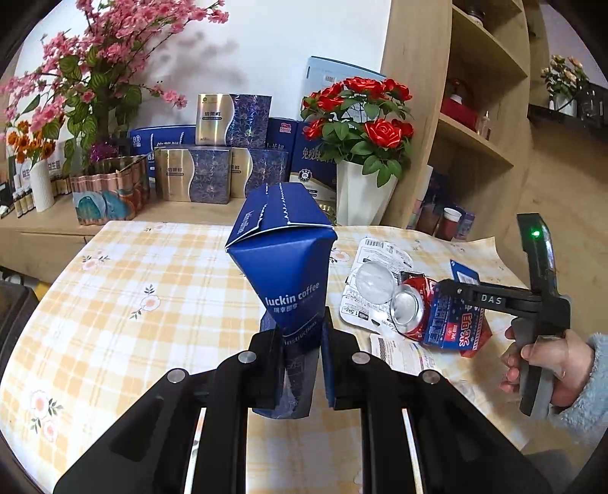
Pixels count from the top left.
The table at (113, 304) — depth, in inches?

10

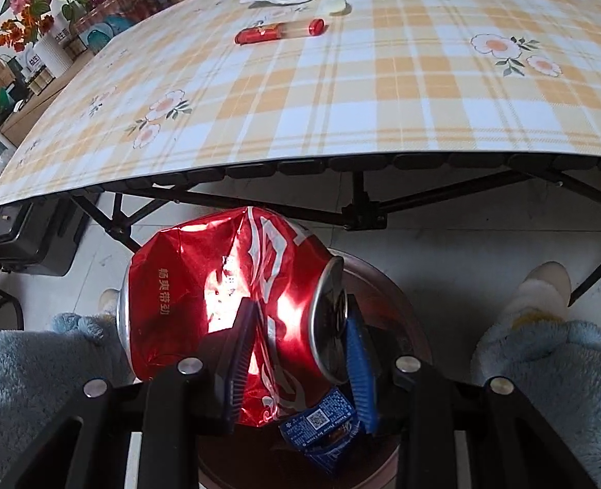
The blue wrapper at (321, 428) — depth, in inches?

12

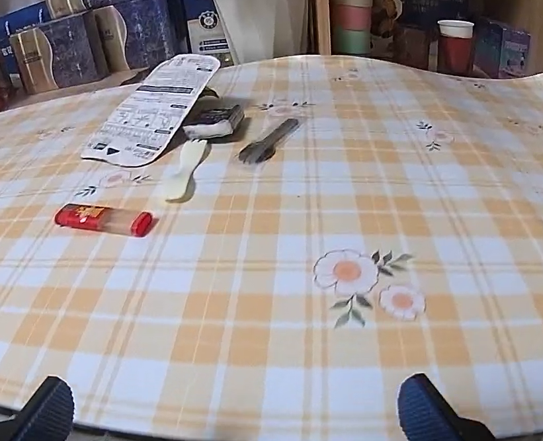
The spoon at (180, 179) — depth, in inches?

13

